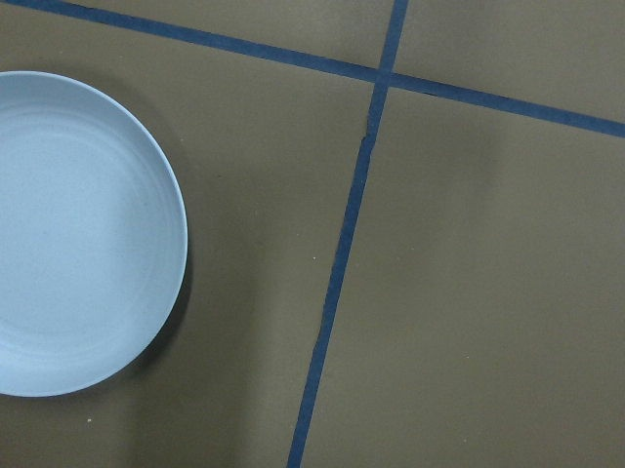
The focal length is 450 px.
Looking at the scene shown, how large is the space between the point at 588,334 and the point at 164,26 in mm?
389

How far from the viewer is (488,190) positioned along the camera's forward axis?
333mm

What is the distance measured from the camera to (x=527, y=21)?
326 mm

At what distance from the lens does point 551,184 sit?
0.332 meters

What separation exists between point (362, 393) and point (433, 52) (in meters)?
0.259

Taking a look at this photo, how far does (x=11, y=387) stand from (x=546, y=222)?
40.7 centimetres

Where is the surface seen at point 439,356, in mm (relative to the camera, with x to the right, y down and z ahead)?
(95, 93, 339)

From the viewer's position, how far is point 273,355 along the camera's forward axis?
1.120ft

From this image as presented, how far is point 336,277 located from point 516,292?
0.440 ft

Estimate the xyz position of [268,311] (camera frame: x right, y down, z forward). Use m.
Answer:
(-0.034, 0.060, 0.340)

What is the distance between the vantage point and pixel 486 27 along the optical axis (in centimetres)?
32.7

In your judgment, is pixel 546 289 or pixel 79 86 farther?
pixel 546 289

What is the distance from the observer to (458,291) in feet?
1.105

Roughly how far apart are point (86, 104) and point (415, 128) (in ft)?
0.771

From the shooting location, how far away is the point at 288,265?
1.108 ft

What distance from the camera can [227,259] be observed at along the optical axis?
339 millimetres

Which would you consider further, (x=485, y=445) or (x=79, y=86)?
(x=485, y=445)

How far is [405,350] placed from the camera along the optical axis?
340 millimetres

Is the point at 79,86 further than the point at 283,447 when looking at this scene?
No

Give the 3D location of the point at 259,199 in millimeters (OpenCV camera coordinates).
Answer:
(-41, -25, 336)

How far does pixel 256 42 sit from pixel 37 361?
284mm
